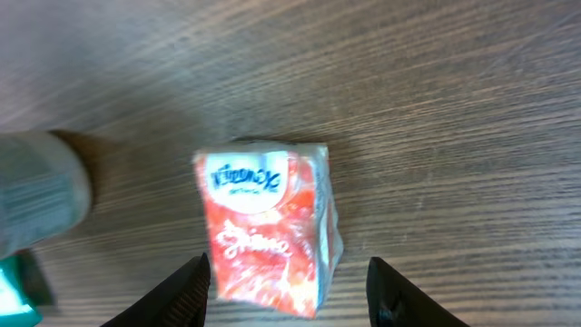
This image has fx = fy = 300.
From the end effector's own viewpoint, up or down to point at the green packet?
Answer:
down
The green packet, left or right of the fingertips, and how much, in millimetres?
Answer:
left 205
Need depth of the green packet from the camera. Report lengths in millimetres. Leave out the unit.
Answer:
223
